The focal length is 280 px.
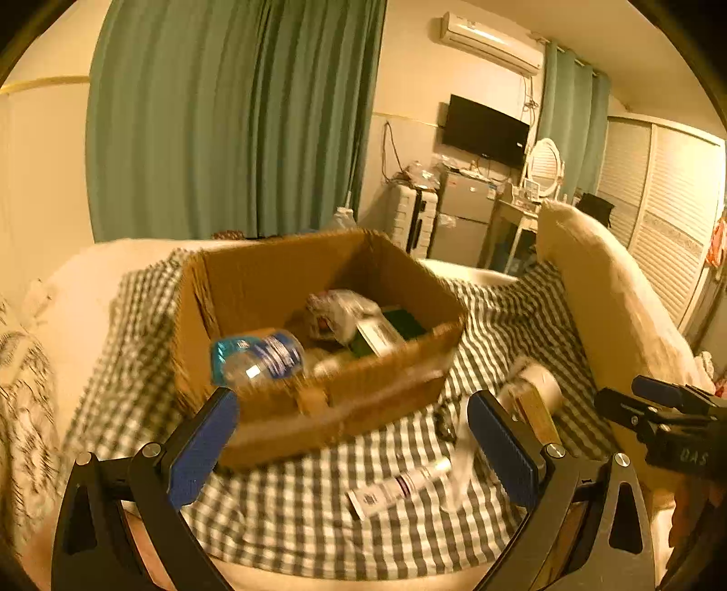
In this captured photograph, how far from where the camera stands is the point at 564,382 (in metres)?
0.332

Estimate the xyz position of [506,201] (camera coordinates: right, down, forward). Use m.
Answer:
(1.187, -0.849, 1.808)

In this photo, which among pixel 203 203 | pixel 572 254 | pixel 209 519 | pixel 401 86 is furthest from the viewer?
pixel 401 86

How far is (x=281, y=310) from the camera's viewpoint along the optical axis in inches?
16.11

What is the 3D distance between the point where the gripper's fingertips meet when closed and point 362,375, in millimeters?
69

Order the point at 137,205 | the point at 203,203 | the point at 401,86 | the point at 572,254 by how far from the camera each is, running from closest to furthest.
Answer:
the point at 572,254 → the point at 137,205 → the point at 203,203 → the point at 401,86

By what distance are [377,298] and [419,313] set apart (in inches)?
4.28

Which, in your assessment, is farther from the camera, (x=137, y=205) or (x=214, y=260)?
(x=137, y=205)

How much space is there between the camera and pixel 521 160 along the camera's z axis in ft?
5.660

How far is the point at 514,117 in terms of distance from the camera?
1.539 m

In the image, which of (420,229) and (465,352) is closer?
(465,352)

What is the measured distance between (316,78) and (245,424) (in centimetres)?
228.6

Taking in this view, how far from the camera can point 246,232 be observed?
6.915ft

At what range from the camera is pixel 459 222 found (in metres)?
1.740

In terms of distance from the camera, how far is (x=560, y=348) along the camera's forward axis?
390mm

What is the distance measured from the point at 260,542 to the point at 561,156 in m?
2.811

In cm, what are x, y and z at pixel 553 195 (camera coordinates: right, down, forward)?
(172.3, -99.3, 180.3)

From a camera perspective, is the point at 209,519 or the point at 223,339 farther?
the point at 223,339

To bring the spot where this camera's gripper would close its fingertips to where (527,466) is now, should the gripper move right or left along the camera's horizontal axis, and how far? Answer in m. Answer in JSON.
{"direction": "right", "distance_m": 0.052}

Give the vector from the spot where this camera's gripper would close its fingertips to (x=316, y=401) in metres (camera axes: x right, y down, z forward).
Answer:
(-0.025, 0.026, 0.050)

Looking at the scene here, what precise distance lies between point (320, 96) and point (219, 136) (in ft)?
2.721

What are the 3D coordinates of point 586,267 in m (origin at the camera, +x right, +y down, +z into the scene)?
(0.397, -0.073, 0.348)

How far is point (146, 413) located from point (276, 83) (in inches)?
89.60

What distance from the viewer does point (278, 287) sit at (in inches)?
15.24

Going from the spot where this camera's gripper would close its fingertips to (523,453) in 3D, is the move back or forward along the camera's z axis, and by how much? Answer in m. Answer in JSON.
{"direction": "back", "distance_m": 0.064}

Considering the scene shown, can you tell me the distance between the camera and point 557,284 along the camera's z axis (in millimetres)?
478

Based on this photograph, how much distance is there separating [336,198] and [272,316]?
1.900 meters
